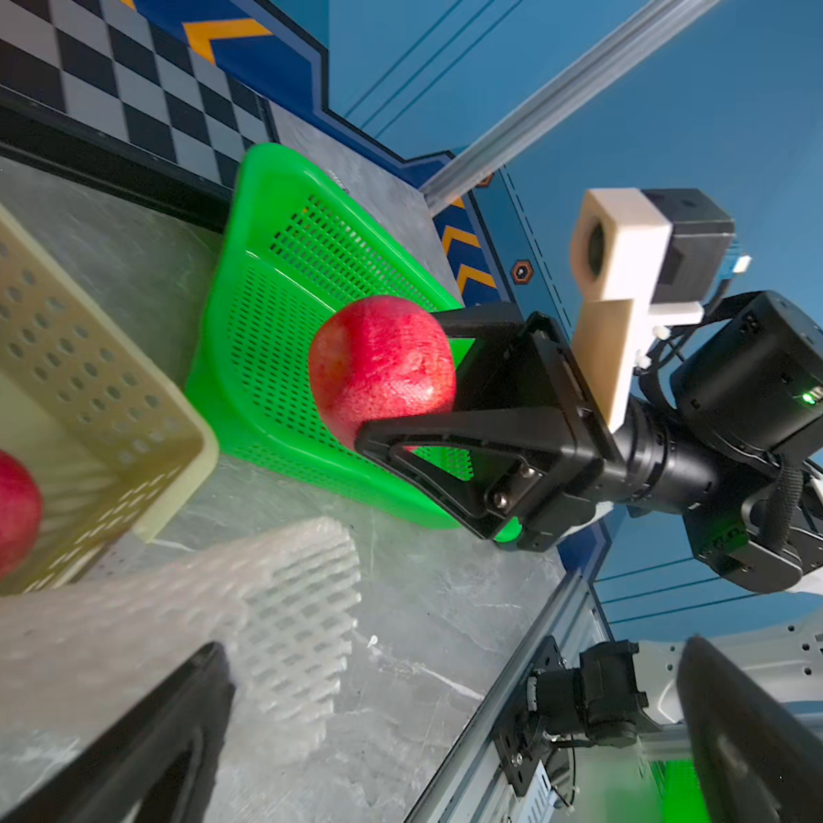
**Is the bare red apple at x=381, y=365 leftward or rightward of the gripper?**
It's left for the bare red apple at x=381, y=365.

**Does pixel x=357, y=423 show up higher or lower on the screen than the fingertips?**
Pixel x=357, y=423 is higher in the image.

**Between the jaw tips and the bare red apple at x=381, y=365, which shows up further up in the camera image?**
In the camera image, the bare red apple at x=381, y=365 appears further up.

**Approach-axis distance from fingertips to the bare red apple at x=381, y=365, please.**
Around 9.6 cm forward.

